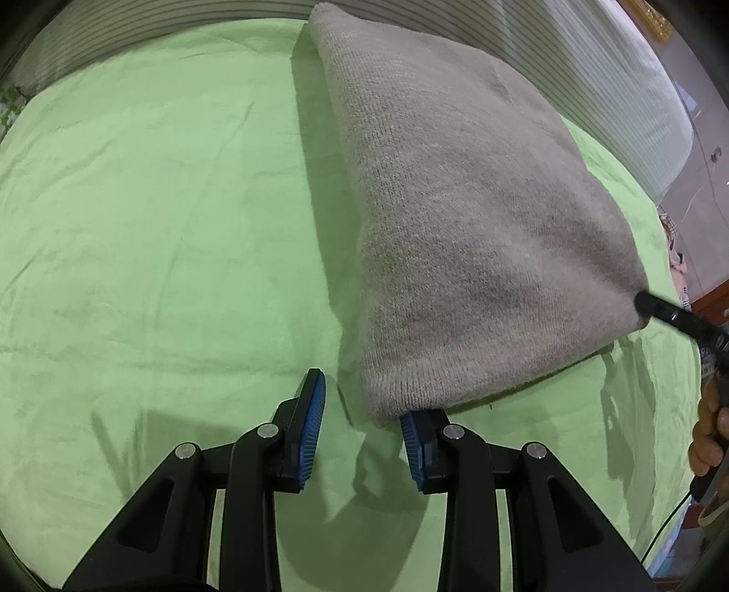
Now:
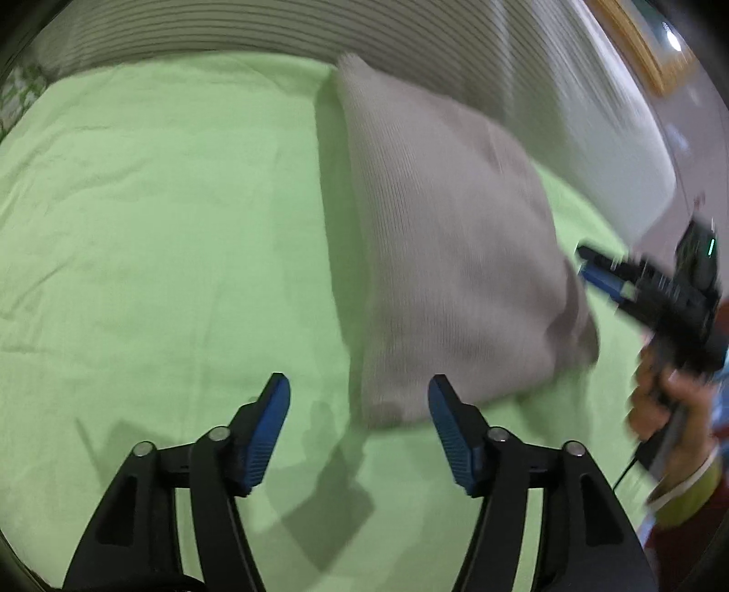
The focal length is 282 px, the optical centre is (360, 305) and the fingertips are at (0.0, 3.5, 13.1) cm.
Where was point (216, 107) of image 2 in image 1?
[183, 78]
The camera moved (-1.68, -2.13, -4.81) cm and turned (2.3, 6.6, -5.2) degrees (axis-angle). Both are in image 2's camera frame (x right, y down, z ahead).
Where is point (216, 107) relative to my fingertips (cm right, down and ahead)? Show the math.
Match in image 1: (183, 78)
Lens distortion: too large to triangulate
Estimated depth ≈ 17.4 cm
Right of the camera ≈ -12.5 cm
Down from the camera ≈ -17.2 cm
From the fingertips = (right, down, depth) - fingertips = (-12.5, -17.2, 17.4) - (0.0, 3.5, 13.1) = (-12.5, -20.7, 4.3) cm
Would the fingertips close on that exact spot? no
